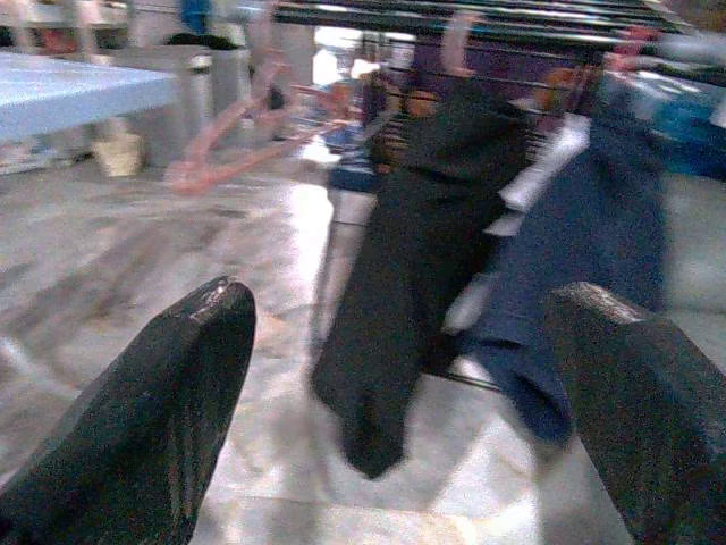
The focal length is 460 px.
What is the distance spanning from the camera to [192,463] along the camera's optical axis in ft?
0.24

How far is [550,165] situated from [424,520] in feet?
2.17

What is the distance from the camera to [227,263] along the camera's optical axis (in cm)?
147.4

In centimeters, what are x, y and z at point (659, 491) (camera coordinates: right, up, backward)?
(4.3, -3.2, -6.6)

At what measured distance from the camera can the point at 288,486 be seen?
848 millimetres

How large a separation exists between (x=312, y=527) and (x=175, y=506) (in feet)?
2.72

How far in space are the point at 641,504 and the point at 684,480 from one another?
0.01 meters

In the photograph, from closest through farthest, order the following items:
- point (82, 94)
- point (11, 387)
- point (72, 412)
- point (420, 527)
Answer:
point (72, 412), point (82, 94), point (420, 527), point (11, 387)

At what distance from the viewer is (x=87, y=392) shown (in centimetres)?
6.6

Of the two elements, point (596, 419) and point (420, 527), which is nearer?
point (596, 419)

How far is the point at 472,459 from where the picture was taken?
0.92 m

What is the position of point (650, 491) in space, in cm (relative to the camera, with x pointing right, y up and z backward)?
(4.3, -3.4, -6.9)

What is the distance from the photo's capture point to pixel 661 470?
6.5 centimetres

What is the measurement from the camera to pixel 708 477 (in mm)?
60

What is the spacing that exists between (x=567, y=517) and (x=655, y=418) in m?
0.93

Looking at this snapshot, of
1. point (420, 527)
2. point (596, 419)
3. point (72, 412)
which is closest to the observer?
point (72, 412)

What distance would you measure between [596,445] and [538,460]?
37.67 inches

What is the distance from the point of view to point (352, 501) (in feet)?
2.73

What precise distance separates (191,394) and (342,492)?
87.0 cm

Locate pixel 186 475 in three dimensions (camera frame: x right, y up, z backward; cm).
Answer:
(-2.8, -3.3, -7.1)

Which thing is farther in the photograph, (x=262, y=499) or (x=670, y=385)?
(x=262, y=499)

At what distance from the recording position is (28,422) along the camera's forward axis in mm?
927

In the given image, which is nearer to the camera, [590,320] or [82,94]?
[590,320]
